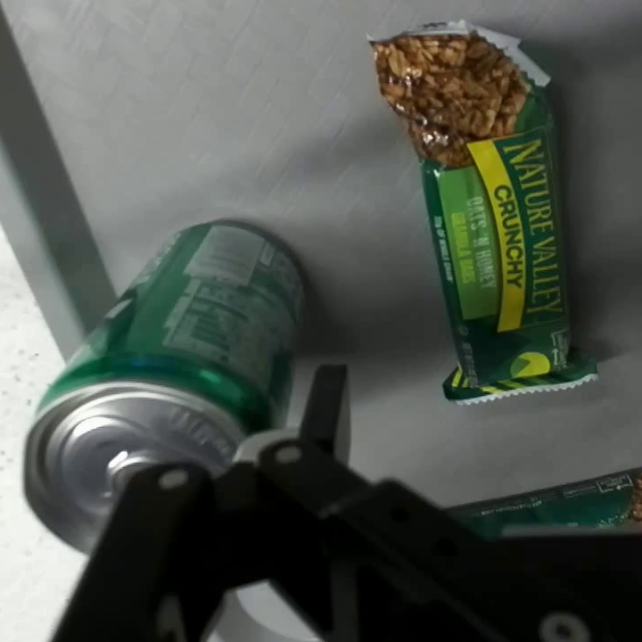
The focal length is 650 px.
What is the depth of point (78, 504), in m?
0.148
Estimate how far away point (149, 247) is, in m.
0.232
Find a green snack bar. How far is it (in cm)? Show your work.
Location: (461, 78)
Endpoints: (429, 221), (560, 193)
Size in pixels = √((560 − 429)² + (221 − 193)²) = 134 px
Actual size ≈ 4.2 cm
Distance from the camera = focal length × actual size / size in pixels = 650 × 4.2 / 134 = 20.4 cm
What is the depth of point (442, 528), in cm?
8.6
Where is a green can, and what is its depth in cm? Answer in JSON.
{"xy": [171, 384], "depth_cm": 13.8}
